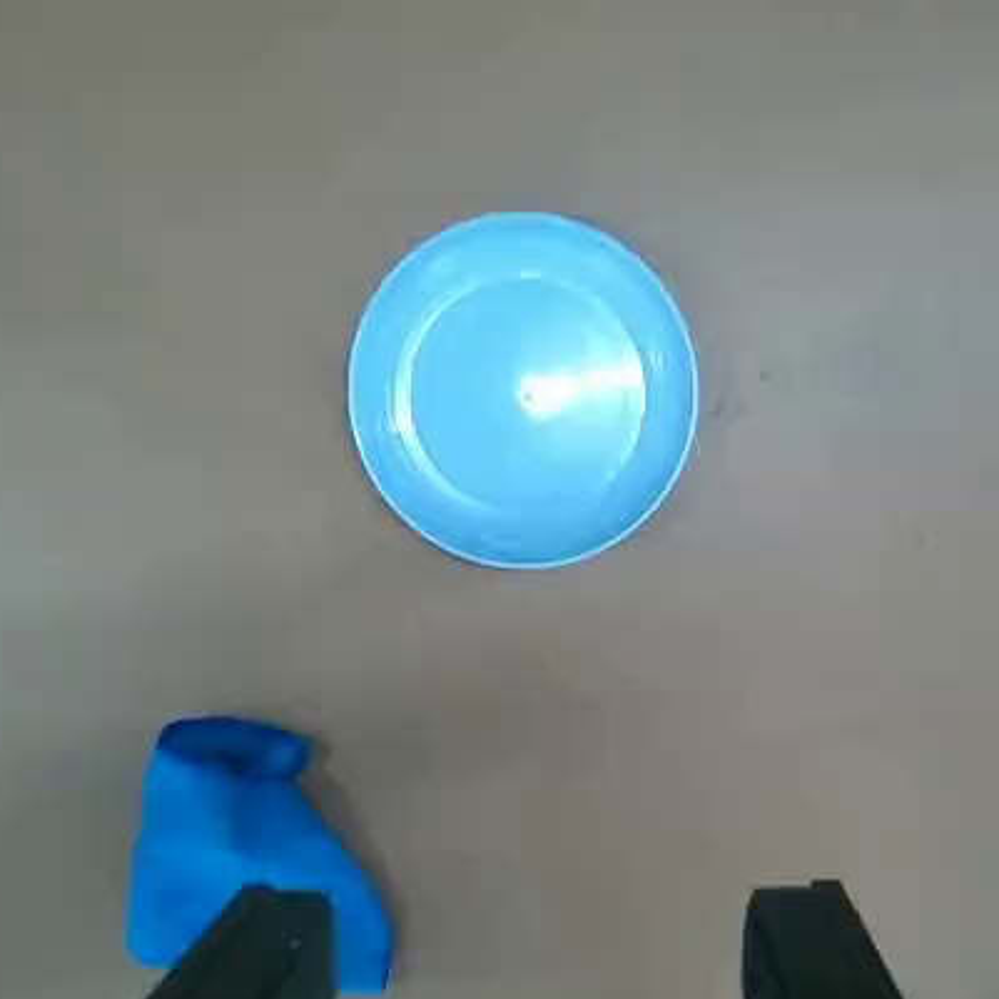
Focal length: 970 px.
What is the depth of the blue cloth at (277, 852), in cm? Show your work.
Actual size ≈ 12.7 cm
Edges: (139, 833), (356, 864)
Apparent size = √((356 - 139)² + (864 - 833)²) = 219 px
Distance from the camera = focal length · actual size / apparent size = 970 · 12.7 / 219 = 56.3 cm
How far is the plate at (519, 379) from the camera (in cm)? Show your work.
Actual size ≈ 19.7 cm
Edges: (523, 215), (523, 566)
Apparent size = 566 - 215 = 351 px
Distance from the camera = focal length · actual size / apparent size = 970 · 19.7 / 351 = 54.4 cm
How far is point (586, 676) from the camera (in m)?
0.597
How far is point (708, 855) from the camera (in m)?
0.618
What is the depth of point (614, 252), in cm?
53.7
